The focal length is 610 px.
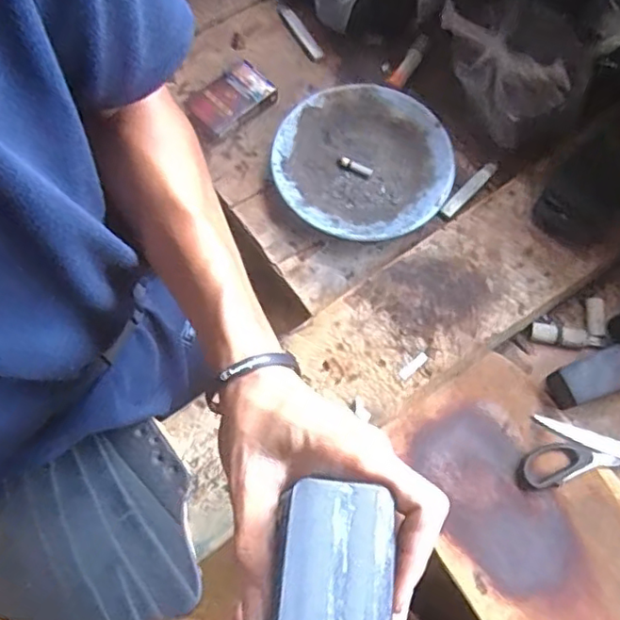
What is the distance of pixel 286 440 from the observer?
0.300 meters

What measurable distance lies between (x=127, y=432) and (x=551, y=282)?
0.442 meters

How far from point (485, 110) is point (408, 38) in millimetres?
146

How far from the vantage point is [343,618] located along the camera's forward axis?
0.256m

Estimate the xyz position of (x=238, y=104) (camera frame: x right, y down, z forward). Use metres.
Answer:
(-0.079, -0.228, 0.673)

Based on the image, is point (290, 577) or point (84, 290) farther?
point (84, 290)

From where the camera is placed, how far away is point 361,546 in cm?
26.7

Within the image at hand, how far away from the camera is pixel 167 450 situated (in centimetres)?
55.2

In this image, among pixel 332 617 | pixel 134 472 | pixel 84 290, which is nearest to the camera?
pixel 332 617

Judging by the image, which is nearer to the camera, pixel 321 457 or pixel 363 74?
pixel 321 457

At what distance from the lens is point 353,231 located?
0.627 meters

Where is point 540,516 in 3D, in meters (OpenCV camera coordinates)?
(0.212, 0.191, 0.559)

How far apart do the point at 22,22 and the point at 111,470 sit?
39.6 cm

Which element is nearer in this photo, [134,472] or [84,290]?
[84,290]

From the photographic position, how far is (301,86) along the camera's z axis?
70.6cm

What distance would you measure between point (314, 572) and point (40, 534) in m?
0.364

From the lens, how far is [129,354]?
20.11 inches

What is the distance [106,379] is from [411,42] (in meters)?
0.520

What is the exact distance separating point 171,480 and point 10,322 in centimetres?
25.3

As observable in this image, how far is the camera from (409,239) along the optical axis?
647 millimetres

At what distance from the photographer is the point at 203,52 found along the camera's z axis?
0.734m

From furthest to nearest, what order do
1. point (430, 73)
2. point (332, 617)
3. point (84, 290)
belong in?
point (430, 73) > point (84, 290) > point (332, 617)

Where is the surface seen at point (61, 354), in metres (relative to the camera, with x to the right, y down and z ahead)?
(-0.159, 0.029, 0.389)
